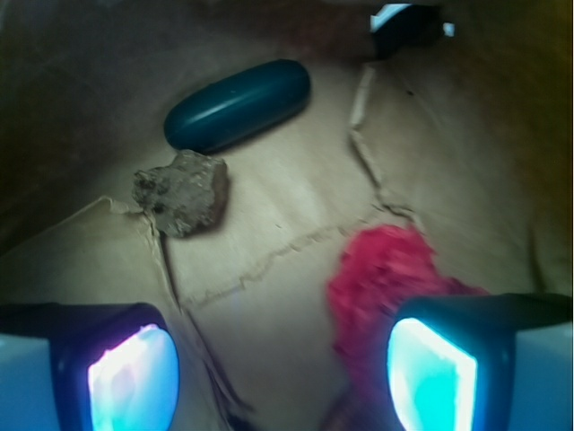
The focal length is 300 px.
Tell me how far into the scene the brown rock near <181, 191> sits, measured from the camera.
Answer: 11.3 centimetres.
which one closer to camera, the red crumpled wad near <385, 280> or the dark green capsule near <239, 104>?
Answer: The red crumpled wad.
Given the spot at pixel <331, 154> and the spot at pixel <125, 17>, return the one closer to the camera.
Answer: The spot at pixel <125, 17>.
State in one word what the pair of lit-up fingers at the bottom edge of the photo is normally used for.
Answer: Gripping
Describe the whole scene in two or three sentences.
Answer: The camera looks down past two glowing gripper fingers onto a dim, creased brown surface that looks like paper or cardboard. A smooth, dark teal, rounded oblong object lies near the top, next to a rough grey-brown lump like a rock. A crumpled reddish-pink wad sits on the right, partly behind one of the fingers.
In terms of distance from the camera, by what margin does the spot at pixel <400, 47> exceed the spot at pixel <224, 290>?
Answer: 2.2 centimetres.
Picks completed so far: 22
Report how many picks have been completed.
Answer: 22 picks
